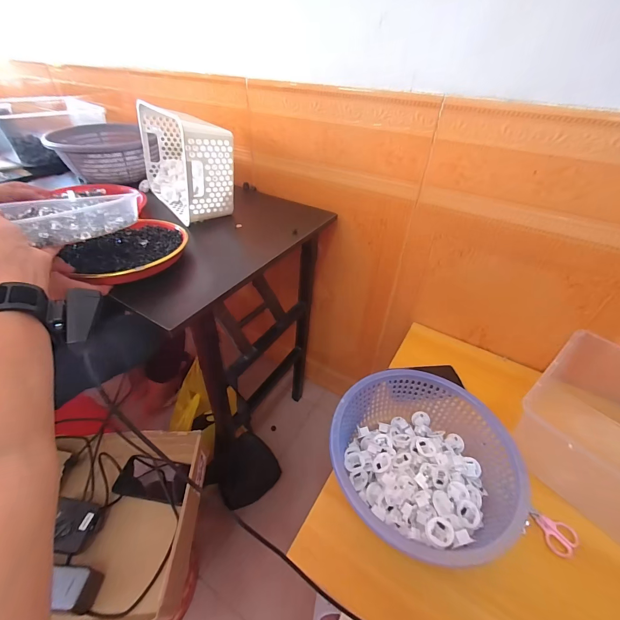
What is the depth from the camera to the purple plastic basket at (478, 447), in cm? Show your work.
Edges: (332, 467), (526, 467)
Actual size parallel to the image plane ≈ 31.5 cm
Size in the image = 526 - 332 = 194 px
Focal length ≈ 300 px
Depth = focal length · actual size / size in the image = 300 · 31.5 / 194 = 48.7 cm
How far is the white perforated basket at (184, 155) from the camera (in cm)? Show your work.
Edges: (184, 113), (184, 225)
Actual size parallel to the image plane ≈ 27.0 cm
Size in the image = 225 - 113 = 112 px
Depth = focal length · actual size / size in the image = 300 · 27.0 / 112 = 72.3 cm
